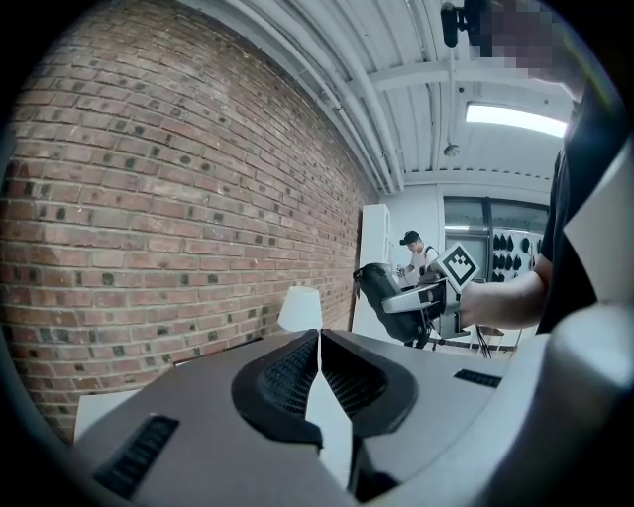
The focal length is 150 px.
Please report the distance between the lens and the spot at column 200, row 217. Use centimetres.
45.9 centimetres.
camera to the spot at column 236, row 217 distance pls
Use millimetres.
578 millimetres.
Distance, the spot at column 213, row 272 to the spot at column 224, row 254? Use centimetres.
8.3 centimetres.
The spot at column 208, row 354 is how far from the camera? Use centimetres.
47.1 centimetres.
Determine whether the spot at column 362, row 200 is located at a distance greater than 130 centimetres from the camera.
Yep.
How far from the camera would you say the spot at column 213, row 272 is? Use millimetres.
511 millimetres.
